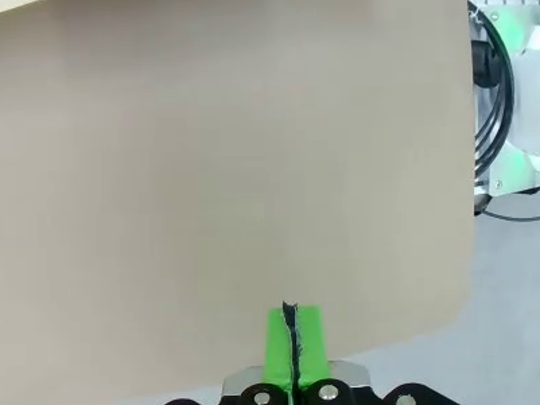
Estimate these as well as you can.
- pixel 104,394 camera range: 42 cm
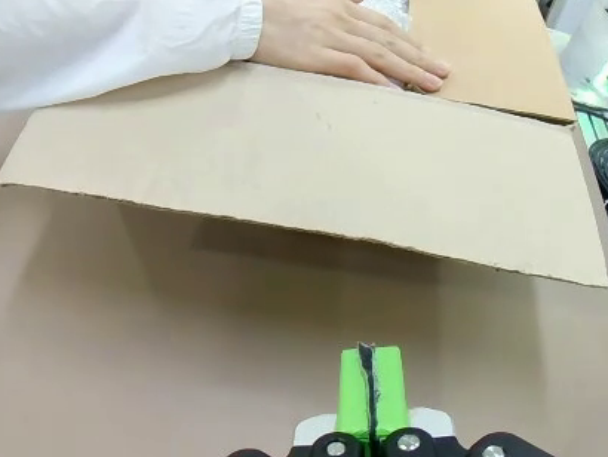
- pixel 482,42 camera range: 39 cm
